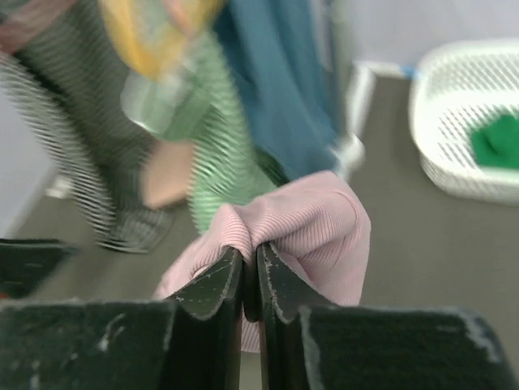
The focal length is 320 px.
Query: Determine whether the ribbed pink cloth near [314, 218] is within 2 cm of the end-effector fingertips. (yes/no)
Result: no
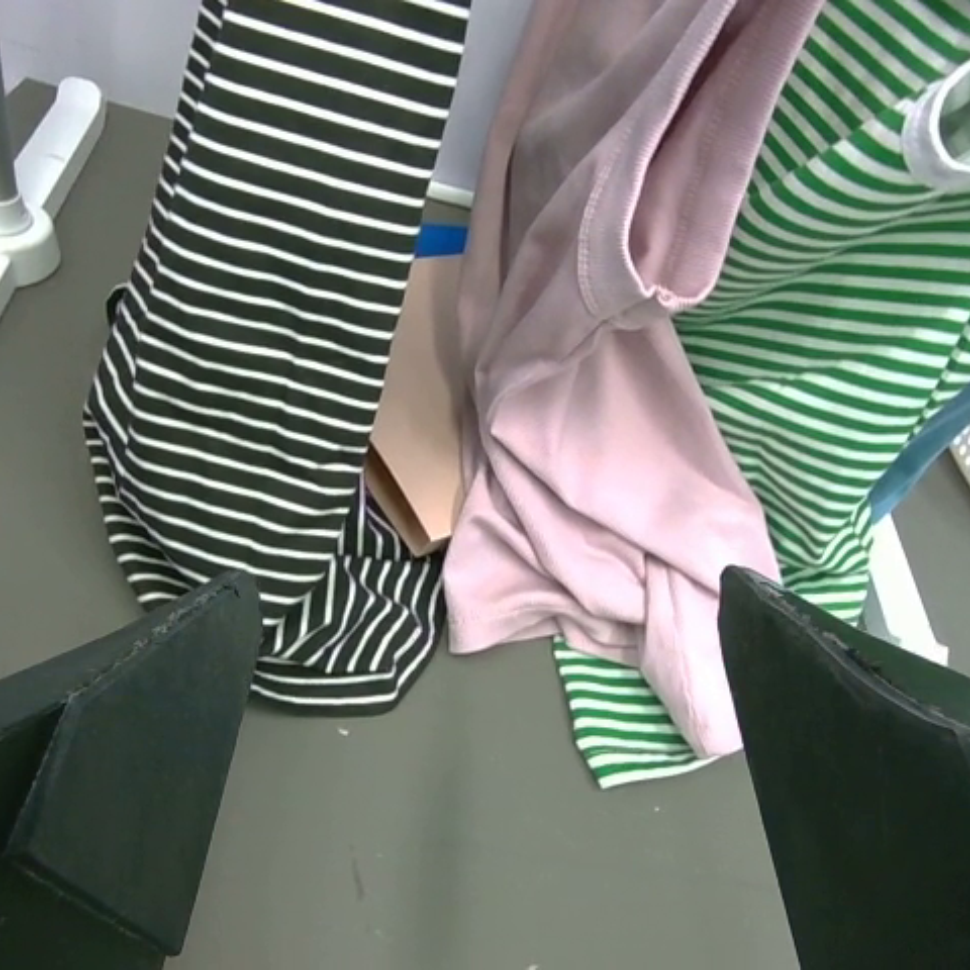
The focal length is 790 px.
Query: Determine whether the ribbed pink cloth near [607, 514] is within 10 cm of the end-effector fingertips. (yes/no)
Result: no
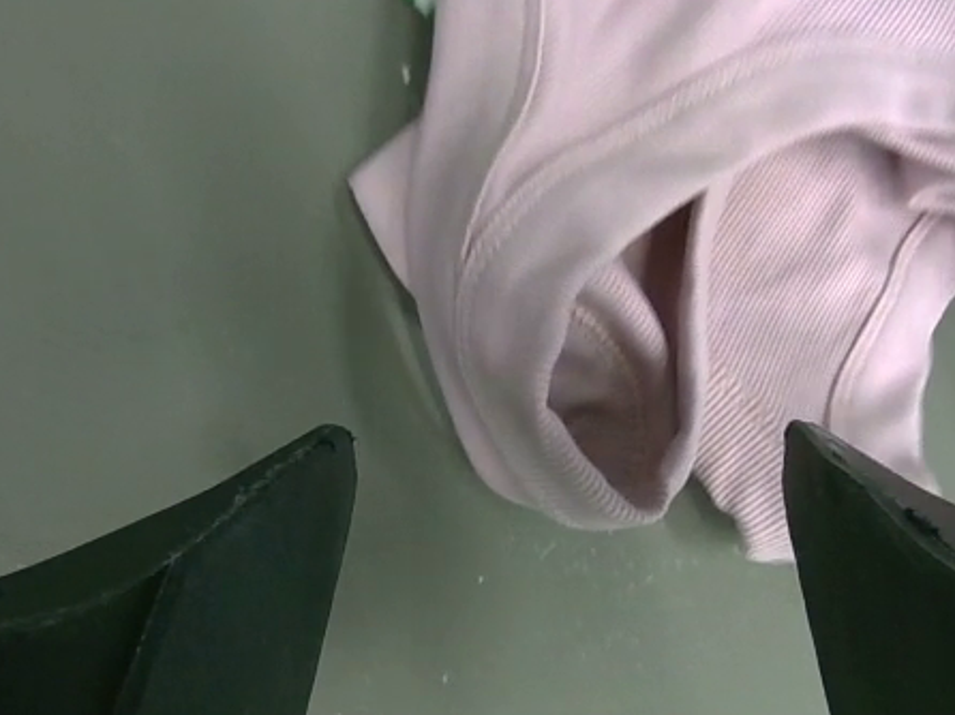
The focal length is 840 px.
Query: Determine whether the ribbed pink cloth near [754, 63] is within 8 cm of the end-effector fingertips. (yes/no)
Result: no
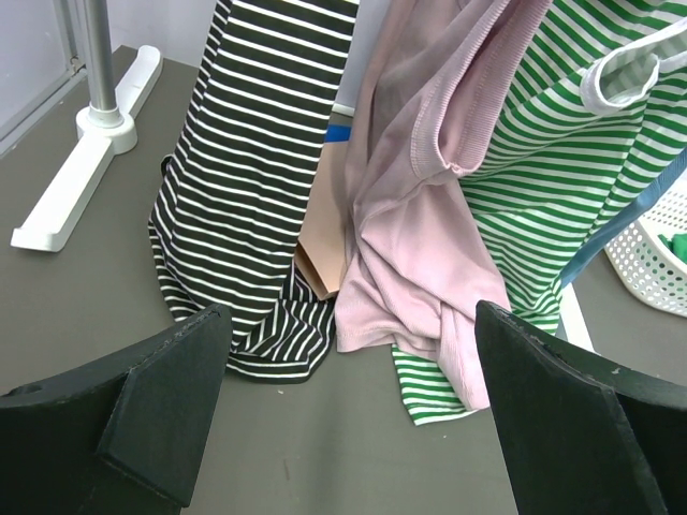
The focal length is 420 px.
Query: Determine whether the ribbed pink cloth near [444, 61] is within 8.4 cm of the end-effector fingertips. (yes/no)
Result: no
